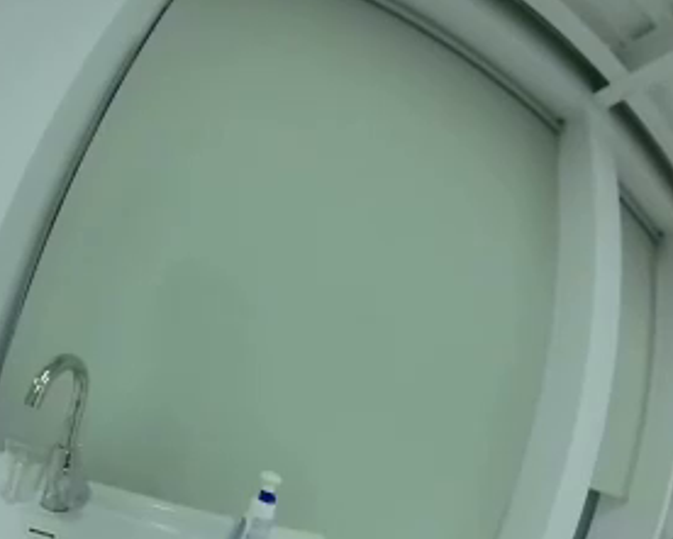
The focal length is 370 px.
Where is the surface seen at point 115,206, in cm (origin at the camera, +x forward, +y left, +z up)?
(76.2, 48.0, 17.1)

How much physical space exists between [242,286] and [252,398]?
0.26 m

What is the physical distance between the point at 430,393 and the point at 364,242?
44.8 cm

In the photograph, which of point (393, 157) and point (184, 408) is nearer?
point (184, 408)

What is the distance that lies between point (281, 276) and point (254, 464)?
44.9 cm

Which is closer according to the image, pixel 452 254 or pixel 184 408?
pixel 184 408

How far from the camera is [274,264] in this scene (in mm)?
890

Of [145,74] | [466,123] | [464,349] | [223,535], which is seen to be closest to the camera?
[223,535]

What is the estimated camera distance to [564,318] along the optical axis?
4.322ft

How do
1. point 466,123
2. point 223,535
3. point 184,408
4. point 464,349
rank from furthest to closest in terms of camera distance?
point 466,123 > point 464,349 > point 184,408 > point 223,535

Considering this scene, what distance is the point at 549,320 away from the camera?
1.34 m

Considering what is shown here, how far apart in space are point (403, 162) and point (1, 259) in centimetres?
107.0

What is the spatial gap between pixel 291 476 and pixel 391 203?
78.6 cm

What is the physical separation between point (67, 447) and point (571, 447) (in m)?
1.37

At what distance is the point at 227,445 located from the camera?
2.353 ft

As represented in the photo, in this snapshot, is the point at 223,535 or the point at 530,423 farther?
the point at 530,423

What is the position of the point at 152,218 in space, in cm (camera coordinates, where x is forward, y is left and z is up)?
(79.1, 40.4, 13.5)

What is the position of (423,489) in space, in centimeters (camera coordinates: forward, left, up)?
(92.6, -27.4, -59.0)

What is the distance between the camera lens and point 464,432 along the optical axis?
1.04 meters

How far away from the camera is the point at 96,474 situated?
1.864 ft

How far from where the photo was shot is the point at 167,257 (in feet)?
2.56

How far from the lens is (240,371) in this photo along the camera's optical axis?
77.8 cm

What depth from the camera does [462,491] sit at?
99.0cm
